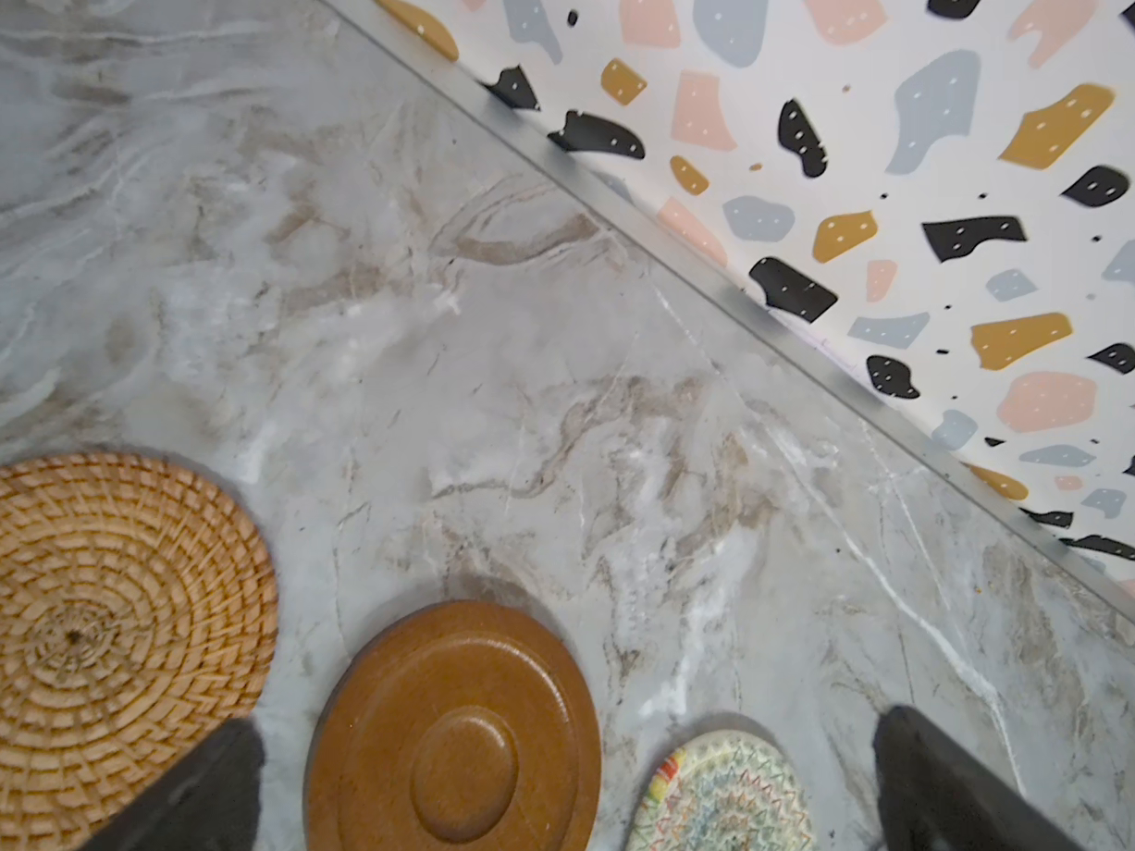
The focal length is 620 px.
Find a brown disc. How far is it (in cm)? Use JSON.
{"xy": [455, 757], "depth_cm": 22.7}
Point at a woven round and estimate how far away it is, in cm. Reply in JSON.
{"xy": [60, 626], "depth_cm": 18.5}
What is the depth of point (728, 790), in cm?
27.5
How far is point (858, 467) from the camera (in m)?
0.38
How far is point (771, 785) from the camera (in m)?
0.29
